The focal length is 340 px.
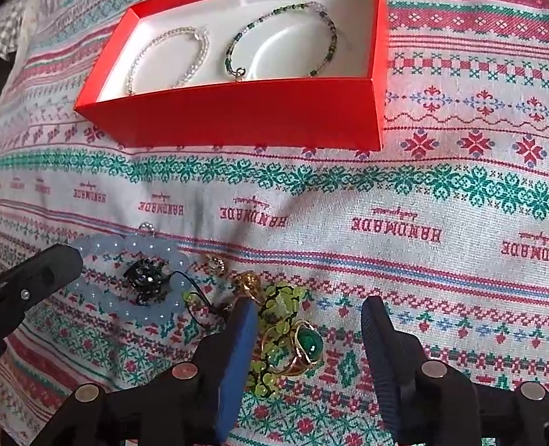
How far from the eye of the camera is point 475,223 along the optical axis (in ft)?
0.430

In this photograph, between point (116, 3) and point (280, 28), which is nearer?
point (280, 28)

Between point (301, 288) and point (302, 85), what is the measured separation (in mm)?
93

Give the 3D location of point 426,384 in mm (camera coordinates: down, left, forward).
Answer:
(39, -35, 67)

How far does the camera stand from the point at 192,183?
0.628ft

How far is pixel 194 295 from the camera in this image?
7.01 inches

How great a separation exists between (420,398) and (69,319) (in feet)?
0.724

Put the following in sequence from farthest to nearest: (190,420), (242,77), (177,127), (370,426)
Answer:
(177,127) > (242,77) > (370,426) > (190,420)

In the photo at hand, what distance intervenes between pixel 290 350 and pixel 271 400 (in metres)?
0.026

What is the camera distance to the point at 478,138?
139mm

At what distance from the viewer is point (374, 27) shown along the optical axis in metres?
0.118

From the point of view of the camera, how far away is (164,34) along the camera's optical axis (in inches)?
7.70

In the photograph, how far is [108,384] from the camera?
17.5 centimetres

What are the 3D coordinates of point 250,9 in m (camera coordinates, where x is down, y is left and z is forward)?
(-0.130, 0.018, 0.176)

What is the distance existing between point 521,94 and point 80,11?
47.3cm

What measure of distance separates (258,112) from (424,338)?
129 millimetres

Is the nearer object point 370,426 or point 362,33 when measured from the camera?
point 370,426

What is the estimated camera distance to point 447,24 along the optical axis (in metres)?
0.166

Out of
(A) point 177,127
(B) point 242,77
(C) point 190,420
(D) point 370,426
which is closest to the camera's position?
(C) point 190,420

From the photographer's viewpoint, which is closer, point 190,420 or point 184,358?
point 190,420

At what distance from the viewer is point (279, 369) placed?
0.148 m

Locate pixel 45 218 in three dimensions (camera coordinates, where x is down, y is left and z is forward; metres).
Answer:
(-0.004, 0.199, 0.243)

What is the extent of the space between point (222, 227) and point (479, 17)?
0.678 ft
